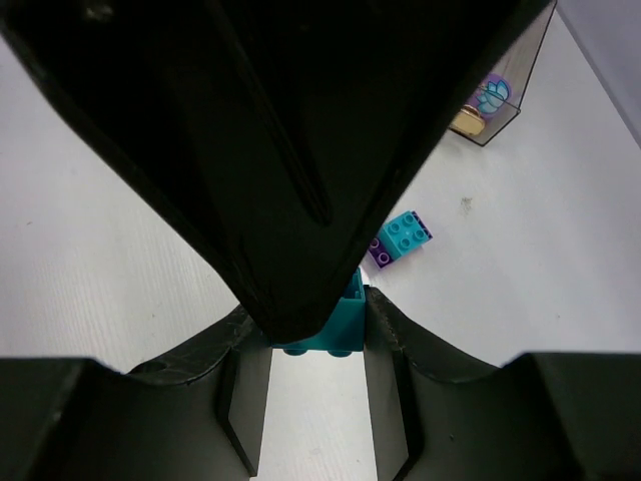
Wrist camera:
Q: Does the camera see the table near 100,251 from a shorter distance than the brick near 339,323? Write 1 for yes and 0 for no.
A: 0
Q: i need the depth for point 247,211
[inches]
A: 2.8 inches
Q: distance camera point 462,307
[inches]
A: 14.5 inches
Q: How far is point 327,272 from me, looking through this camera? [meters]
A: 0.082 meters
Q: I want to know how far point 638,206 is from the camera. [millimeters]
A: 442 millimeters
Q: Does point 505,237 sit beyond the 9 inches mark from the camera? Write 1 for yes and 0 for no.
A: 1
